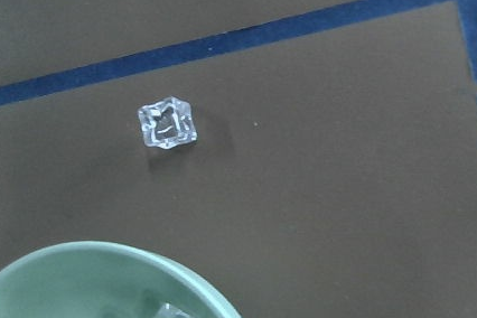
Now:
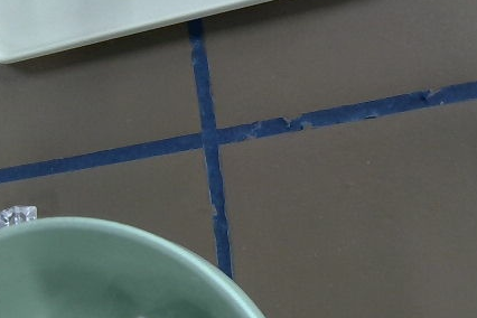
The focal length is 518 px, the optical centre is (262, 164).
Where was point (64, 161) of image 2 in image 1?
[229, 37]
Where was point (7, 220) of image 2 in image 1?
[144, 126]
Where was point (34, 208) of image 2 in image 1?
[188, 105]
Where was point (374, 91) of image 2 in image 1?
out of view
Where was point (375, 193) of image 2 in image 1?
out of view
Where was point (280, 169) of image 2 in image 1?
out of view
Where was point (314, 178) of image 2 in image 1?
out of view
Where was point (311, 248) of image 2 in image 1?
out of view
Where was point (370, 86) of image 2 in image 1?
out of view
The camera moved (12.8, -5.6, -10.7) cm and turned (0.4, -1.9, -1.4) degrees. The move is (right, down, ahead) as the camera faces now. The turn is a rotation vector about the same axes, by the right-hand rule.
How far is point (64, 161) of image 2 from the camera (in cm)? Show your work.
In image 1: (229, 37)
Lens distortion: small
Corrected for the turn = (229, 37) rotated by (-0.4, 1.9, 1.4) degrees = (249, 40)
Shift in x = 249 - 64 = 185 px
Pixels from centre = 249 - 262 = -13 px
Depth = (focal length * move right - pixels from centre * move ahead) / shift = (518 * 12.8 - (-13) * (-10.7)) / 185 = (6630.4 - 139.1) / 185 = 6491.3 / 185 = 35.1 cm
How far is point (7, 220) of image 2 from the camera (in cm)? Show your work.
In image 1: (144, 126)
Lens distortion: small
Corrected for the turn = (144, 126) rotated by (-0.4, 1.9, 1.4) degrees = (163, 127)
Shift in x = 163 - 7 = 156 px
Pixels from centre = 163 - 262 = -99 px
Depth = (focal length * move right - pixels from centre * move ahead) / shift = (518 * 12.8 - (-99) * (-10.7)) / 156 = (6630.4 - 1059.3) / 156 = 5571.1 / 156 = 35.7 cm
